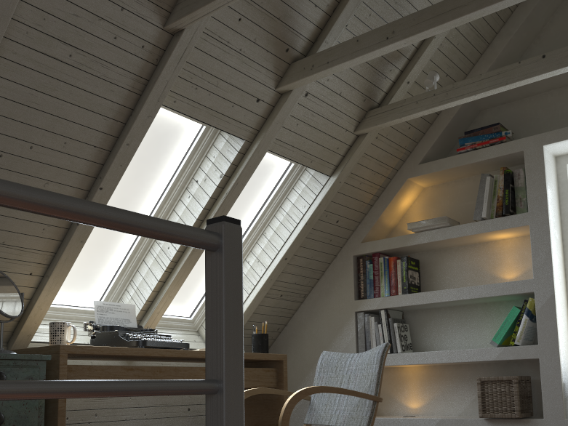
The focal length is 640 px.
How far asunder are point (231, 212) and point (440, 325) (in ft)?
4.31

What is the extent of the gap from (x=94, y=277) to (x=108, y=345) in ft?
1.80

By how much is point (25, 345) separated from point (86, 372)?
0.47m

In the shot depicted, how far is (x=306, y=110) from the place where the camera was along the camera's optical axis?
9.77ft

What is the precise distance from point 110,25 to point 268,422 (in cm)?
206

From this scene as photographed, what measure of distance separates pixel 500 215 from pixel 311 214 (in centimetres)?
97

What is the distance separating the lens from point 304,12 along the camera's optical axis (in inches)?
105

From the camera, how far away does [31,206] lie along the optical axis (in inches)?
22.9

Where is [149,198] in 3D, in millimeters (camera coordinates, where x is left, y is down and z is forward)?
(635, -65, 3091)

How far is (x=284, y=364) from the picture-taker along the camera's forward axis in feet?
10.8

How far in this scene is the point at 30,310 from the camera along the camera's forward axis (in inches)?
106

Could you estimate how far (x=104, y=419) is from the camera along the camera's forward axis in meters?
3.03

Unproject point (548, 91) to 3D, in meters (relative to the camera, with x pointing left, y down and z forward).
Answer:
(-1.39, -0.63, 3.41)

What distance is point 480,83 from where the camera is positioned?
2855mm

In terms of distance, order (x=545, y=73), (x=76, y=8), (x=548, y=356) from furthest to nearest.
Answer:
(x=548, y=356) → (x=545, y=73) → (x=76, y=8)

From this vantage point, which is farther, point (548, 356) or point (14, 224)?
point (548, 356)

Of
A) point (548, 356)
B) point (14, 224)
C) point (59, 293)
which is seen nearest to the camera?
point (14, 224)

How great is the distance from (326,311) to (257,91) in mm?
1537

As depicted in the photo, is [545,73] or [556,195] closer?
[545,73]

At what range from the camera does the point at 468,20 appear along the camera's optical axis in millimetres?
2311

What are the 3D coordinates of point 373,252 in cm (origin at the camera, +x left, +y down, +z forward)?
(-52, 23, 367)

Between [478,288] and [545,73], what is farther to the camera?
[478,288]

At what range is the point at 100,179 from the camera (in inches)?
99.4
